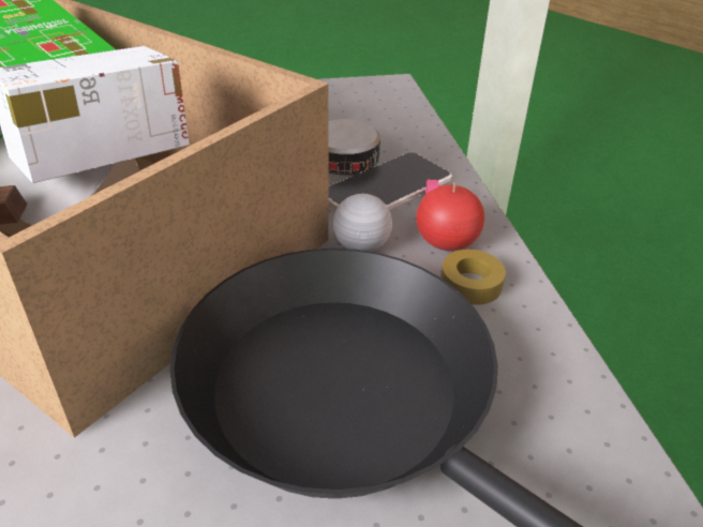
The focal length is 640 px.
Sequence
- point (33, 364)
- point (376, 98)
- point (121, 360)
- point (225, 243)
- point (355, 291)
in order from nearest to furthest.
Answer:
point (33, 364), point (121, 360), point (225, 243), point (355, 291), point (376, 98)

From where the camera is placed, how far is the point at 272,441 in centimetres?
46.3

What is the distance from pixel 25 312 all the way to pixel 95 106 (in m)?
0.177

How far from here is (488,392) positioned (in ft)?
1.487

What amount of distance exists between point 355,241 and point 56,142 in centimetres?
27.0

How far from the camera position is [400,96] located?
0.930m

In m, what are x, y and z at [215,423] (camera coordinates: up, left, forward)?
(-0.116, 0.098, 0.467)

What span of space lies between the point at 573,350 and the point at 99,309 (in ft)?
1.239

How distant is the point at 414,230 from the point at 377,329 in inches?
6.16

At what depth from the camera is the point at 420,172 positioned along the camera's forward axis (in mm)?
748

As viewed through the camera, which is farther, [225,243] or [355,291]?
[355,291]

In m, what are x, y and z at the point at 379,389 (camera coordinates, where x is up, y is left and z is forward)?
(-0.098, -0.022, 0.502)

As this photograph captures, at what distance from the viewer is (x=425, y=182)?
732mm

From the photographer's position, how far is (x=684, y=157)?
8.342 ft

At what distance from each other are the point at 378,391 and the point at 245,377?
0.345ft

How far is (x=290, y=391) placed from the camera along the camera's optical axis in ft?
1.635

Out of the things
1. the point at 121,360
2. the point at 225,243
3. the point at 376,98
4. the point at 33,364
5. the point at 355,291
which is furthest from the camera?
the point at 376,98

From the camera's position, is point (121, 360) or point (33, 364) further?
point (121, 360)

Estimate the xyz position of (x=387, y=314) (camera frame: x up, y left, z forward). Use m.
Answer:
(-0.045, -0.032, 0.567)

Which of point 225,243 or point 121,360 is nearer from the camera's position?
point 121,360

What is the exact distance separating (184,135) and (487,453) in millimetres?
350

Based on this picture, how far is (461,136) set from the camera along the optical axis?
2.643m

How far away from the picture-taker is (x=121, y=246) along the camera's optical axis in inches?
16.92
